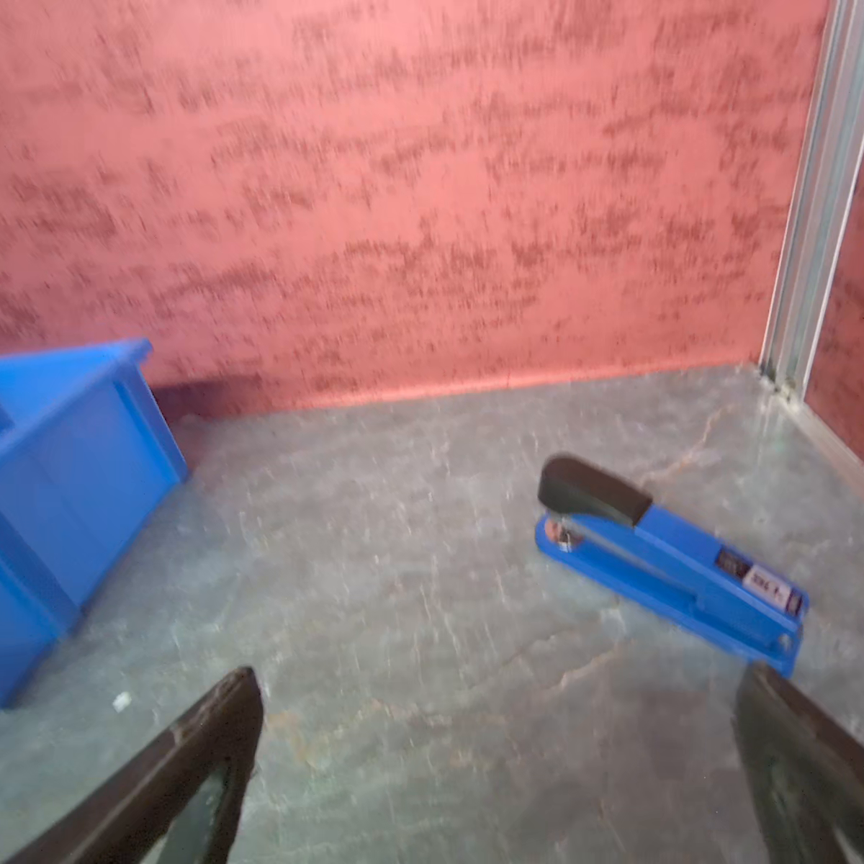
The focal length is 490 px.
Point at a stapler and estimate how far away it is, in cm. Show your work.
Location: (607, 532)
Opposite edges: (647, 607), (691, 524)
Span in pixels = √((691 − 647)² + (607 − 524)²) = 94 px
Actual span ≈ 5.1 cm
Depth = focal length × actual span / span in pixels = 490 × 5.1 / 94 = 26.6 cm
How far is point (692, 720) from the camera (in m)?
0.225
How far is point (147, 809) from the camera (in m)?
0.067
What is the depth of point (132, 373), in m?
0.378
